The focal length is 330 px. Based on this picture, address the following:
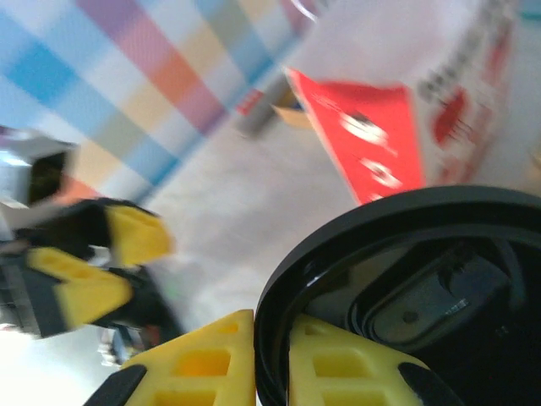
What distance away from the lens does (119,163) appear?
2.465 feet

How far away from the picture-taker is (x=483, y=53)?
0.265m

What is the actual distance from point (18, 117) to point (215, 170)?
14.56 inches

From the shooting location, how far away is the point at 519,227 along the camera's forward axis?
7.3 cm

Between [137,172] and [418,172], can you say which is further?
[137,172]

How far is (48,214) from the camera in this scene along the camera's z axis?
26.2cm

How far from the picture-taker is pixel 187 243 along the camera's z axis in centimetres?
63.3

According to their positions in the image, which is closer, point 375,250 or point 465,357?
point 375,250

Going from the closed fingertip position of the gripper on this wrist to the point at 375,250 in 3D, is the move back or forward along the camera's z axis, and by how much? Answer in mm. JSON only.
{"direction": "back", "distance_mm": 19}

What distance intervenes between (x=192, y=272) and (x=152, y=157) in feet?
1.110

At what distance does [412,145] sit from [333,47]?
107mm

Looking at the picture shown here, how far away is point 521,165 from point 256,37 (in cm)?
62.1

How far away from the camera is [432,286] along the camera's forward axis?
0.311 feet

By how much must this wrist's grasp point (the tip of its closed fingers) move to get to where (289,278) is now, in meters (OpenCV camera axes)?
(0.004, -0.017, -0.014)

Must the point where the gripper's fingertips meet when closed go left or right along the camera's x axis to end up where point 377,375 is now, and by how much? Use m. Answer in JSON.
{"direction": "right", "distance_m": 0.019}

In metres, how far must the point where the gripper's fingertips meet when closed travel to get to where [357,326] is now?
0.027

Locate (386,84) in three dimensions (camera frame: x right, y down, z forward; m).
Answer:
(0.086, -0.086, 0.236)

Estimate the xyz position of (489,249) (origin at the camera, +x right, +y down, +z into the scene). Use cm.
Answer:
(6.0, 1.2, 8.9)

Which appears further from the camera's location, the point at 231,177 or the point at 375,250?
the point at 231,177

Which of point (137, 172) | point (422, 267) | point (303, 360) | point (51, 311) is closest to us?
point (303, 360)

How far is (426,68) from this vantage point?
224 millimetres

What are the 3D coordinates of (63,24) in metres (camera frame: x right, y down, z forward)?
(-0.351, -0.311, 0.570)

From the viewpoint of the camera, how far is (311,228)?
1.692 ft

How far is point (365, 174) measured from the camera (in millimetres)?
381

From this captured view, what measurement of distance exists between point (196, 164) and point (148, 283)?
0.276 metres

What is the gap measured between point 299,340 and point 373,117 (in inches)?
9.59

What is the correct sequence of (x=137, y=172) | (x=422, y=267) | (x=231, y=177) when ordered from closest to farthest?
(x=422, y=267), (x=231, y=177), (x=137, y=172)
